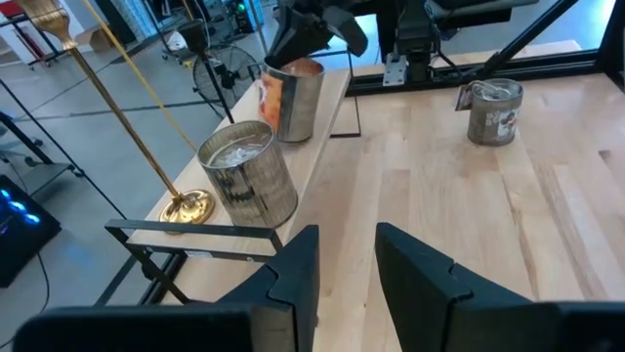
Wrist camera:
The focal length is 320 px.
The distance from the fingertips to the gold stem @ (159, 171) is 31.2 centimeters.
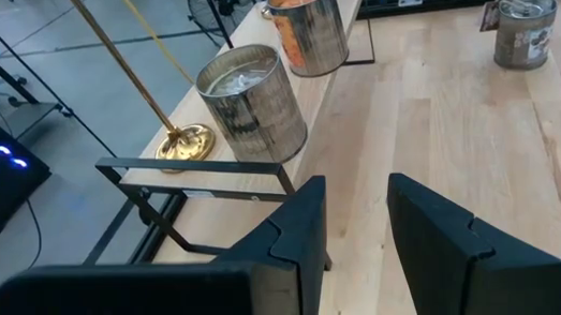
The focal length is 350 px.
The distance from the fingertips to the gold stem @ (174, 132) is 30.6 centimeters.
